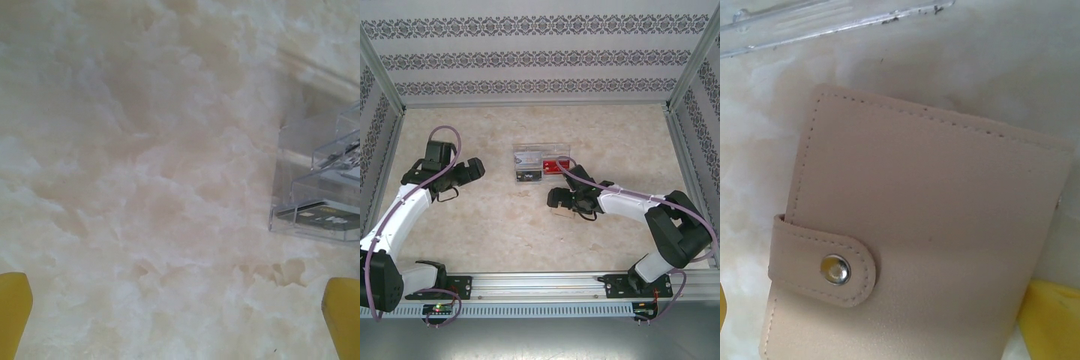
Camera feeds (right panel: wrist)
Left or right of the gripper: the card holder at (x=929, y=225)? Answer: Right!
